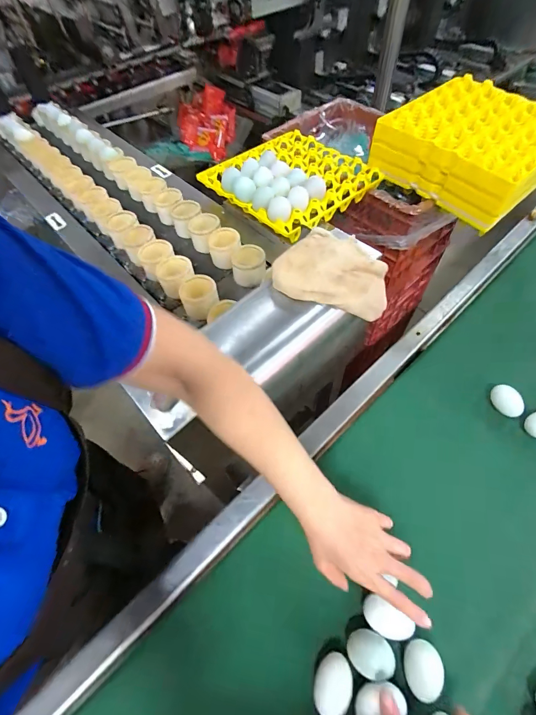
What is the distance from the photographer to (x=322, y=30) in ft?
4.398

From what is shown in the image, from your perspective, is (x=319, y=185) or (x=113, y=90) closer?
(x=319, y=185)

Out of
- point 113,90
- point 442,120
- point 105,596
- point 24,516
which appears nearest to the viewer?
point 24,516

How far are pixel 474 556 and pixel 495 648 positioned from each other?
101mm

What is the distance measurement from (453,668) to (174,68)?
1.847m

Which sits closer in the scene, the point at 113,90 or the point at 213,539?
the point at 213,539

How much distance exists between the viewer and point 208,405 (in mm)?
339

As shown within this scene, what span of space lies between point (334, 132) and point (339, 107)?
72 millimetres

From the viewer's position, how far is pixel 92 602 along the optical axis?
473mm

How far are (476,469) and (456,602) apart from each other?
200 mm

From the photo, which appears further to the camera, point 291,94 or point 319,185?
point 291,94

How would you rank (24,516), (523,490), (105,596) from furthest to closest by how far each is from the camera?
(523,490) → (105,596) → (24,516)

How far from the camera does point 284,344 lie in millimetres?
491

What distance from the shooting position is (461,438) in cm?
59.6

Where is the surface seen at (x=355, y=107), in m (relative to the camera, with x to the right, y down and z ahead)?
(0.242, -0.694, 0.894)

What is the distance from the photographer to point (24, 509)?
225 mm

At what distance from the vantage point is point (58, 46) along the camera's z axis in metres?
1.160

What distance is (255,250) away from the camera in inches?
24.14

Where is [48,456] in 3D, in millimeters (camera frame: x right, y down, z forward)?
(-156, 70, 251)

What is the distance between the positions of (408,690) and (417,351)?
49.8cm

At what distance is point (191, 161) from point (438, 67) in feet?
3.977

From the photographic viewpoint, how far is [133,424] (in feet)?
4.725

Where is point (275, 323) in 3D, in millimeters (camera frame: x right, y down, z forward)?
(12, -51, 491)
